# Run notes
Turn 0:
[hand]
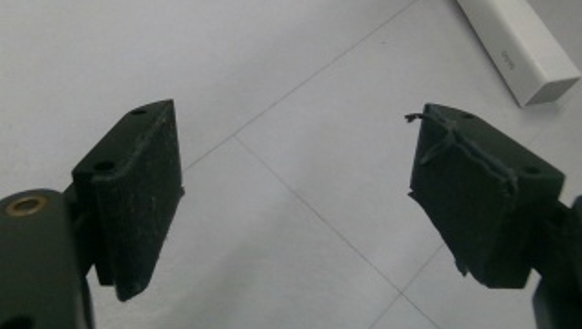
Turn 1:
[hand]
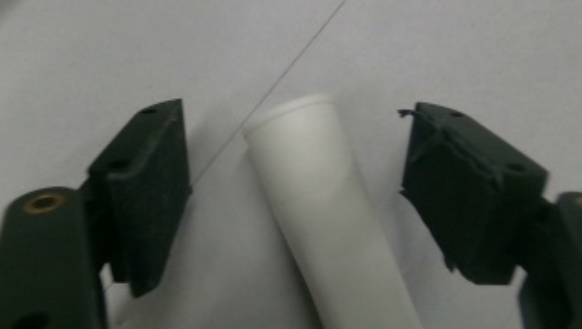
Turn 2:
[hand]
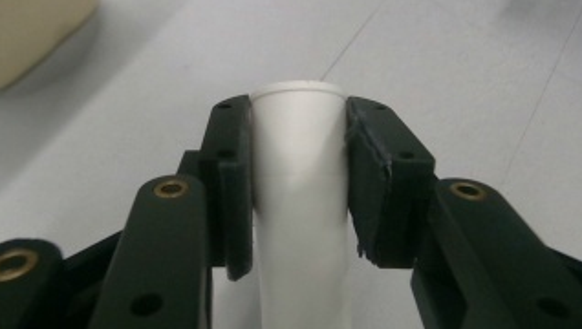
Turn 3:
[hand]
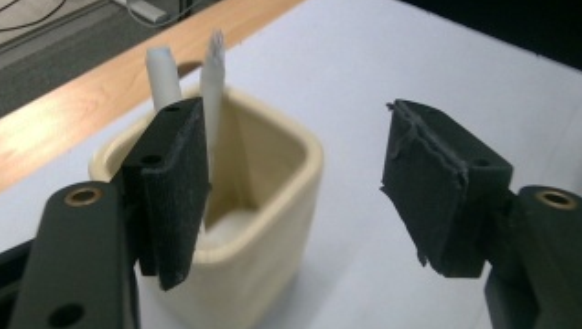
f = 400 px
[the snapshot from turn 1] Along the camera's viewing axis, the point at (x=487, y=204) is 0.075 meters out.
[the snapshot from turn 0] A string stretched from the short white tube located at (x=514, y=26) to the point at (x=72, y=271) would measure 0.201 meters.
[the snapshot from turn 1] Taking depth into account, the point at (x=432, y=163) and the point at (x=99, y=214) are 0.072 meters apart.
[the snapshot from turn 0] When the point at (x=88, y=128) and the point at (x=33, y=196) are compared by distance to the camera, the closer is the point at (x=33, y=196).
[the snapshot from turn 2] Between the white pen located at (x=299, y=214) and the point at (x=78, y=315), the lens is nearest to the point at (x=78, y=315).
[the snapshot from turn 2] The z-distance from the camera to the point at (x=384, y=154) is 0.086 meters.
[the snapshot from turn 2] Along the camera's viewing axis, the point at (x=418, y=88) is 0.189 meters out.
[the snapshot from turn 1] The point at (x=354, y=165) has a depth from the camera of 0.096 meters.
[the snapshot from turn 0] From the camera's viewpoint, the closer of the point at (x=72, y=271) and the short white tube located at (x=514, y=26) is the point at (x=72, y=271).
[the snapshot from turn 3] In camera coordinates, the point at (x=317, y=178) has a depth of 0.171 meters.
